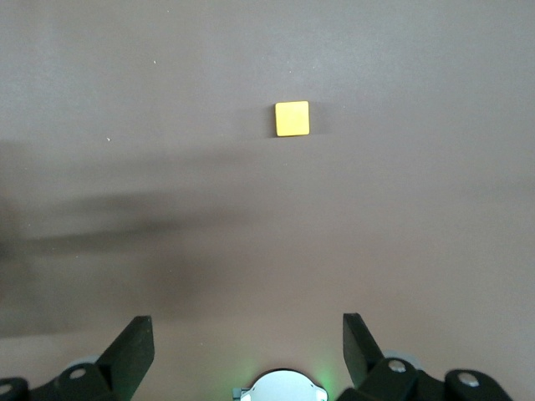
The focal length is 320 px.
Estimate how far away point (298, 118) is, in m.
0.494
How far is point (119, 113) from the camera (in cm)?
53.2
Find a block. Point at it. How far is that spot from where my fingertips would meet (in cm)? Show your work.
Where the fingertips would meet: pixel (248, 319), depth: about 16.4 cm
Block: pixel (290, 113), depth: about 49.3 cm
Forward = object depth - fingertip depth = 49.3 - 16.4 = 32.9 cm
Right of the fingertips: about 4.3 cm
Down from the fingertips: about -19.5 cm
Distance = sqrt(forward^2 + right^2 + down^2) = sqrt(32.9^2 + 4.3^2 + (-19.5)^2) = 38.5 cm
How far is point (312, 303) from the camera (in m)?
0.637
